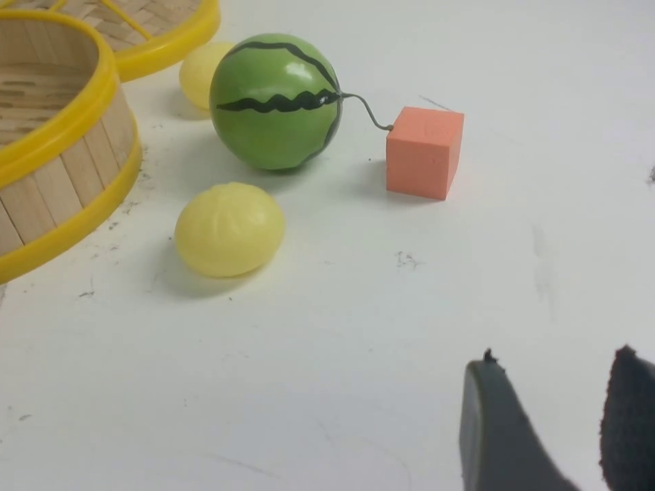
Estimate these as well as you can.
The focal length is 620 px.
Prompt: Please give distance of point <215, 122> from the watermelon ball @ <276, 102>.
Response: 44 mm

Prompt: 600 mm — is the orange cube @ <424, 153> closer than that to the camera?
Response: Yes

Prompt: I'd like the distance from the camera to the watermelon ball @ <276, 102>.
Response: 332 mm

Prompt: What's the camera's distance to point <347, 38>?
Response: 503 mm

